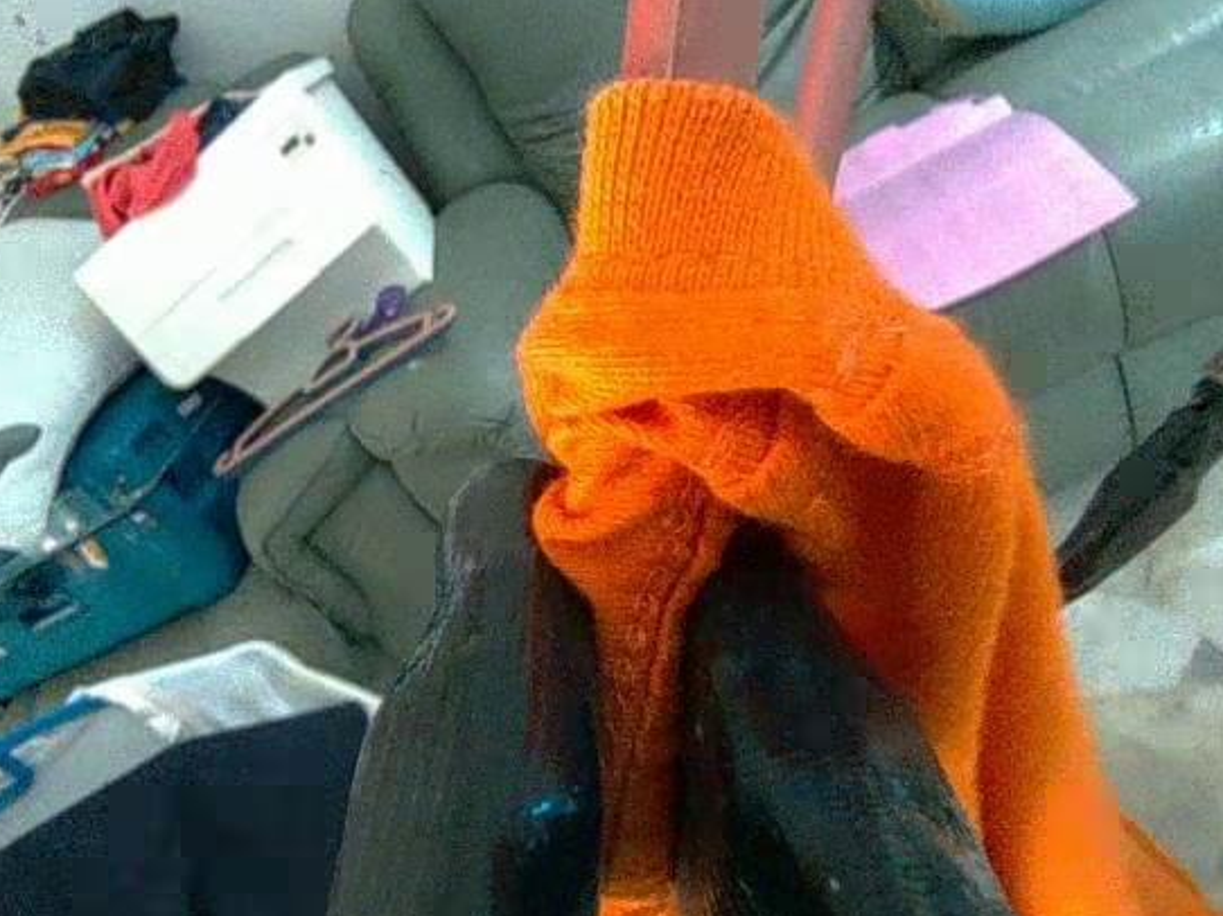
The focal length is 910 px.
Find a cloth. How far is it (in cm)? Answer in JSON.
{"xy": [152, 172], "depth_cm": 108.4}
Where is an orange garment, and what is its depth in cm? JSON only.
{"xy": [725, 364], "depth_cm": 6.3}
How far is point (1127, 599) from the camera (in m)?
0.99
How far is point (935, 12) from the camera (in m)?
1.05
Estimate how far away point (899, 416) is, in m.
0.06
